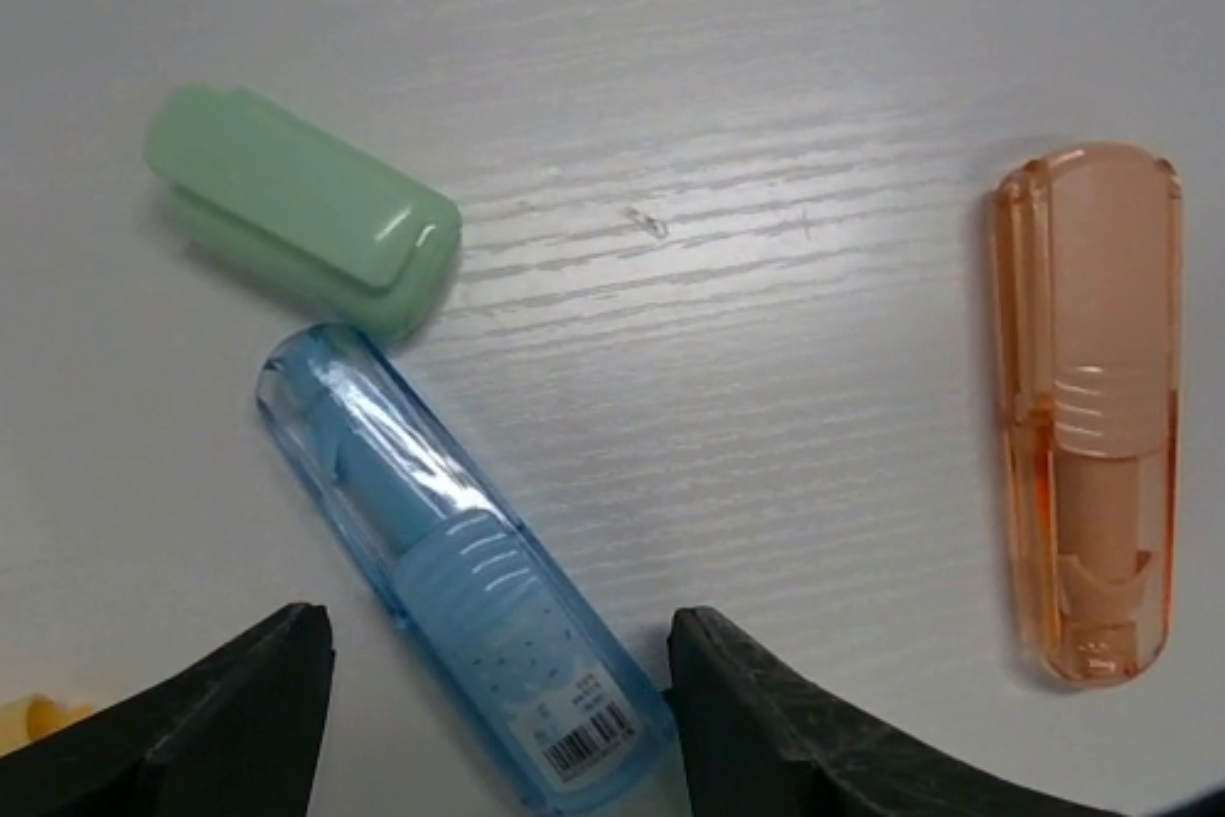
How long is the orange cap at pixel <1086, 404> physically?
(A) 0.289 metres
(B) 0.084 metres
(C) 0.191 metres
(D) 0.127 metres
(B)
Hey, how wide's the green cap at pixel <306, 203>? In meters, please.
0.024 metres
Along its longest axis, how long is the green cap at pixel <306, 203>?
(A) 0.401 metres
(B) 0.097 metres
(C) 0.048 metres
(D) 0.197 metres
(C)
